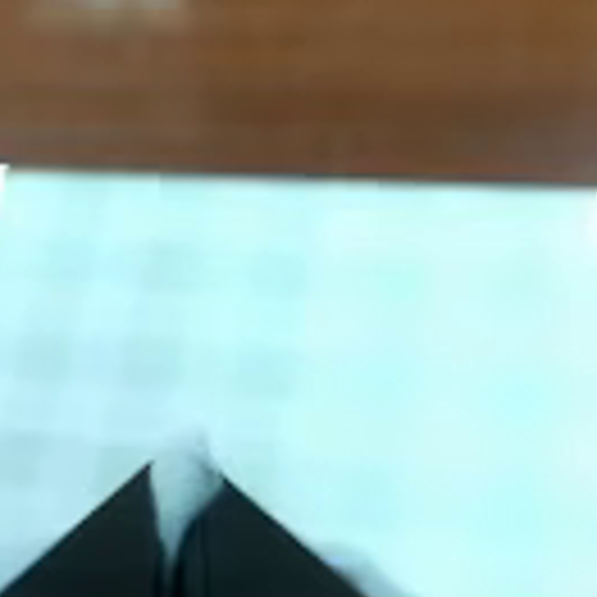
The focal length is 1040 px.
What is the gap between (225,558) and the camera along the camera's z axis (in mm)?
152

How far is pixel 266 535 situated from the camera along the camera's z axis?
0.16 meters

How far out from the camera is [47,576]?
13.8 cm

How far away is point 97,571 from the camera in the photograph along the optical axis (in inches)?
5.52
